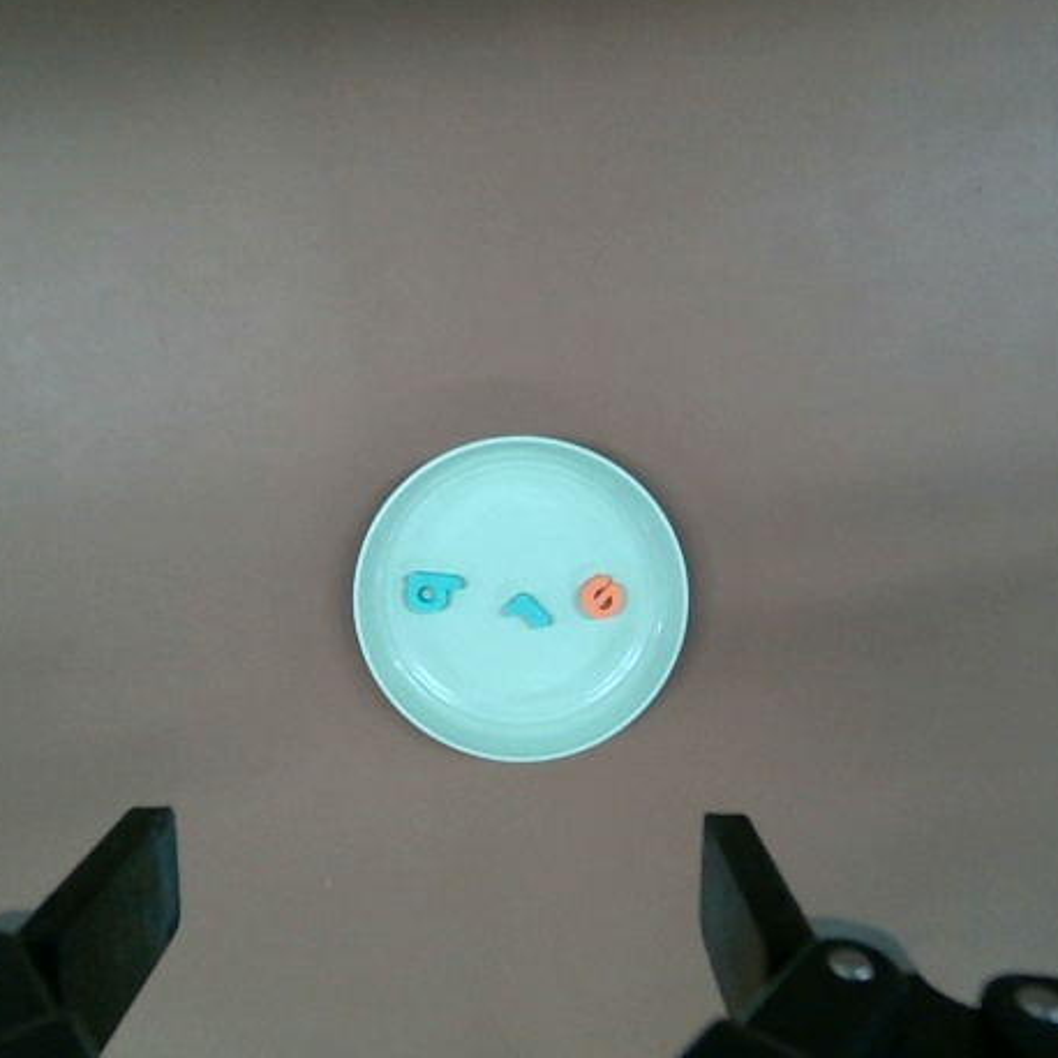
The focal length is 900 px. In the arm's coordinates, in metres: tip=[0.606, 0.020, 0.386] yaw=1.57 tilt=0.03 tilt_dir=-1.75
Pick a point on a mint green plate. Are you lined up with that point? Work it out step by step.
Mint green plate: at (534, 516)
Going straight down, the gripper lands at: (501, 534)
Offset right in the picture ≈ 0.021 m
Offset up in the picture ≈ 0.012 m
Picture right, in the arm's axes = (cos(yaw), sin(yaw)) = (cos(1.57), sin(1.57)) = (0.001, 1.000)
Picture up, in the arm's axes = (-sin(yaw), cos(yaw)) = (-1.000, 0.001)
Move = offset right × picture right + offset up × picture up = 0.021 × (0.001, 1.000) + 0.012 × (-1.000, 0.001) = (-0.012, 0.021) m
Goal = tip + move = (0.606, 0.020) + (-0.012, 0.021) = (0.594, 0.041) m
Distance to move = √((-0.012)² + 0.021²) = 0.024 m
Lined up (within 0.02 m)? 0.024 ≥ 0.02, so no
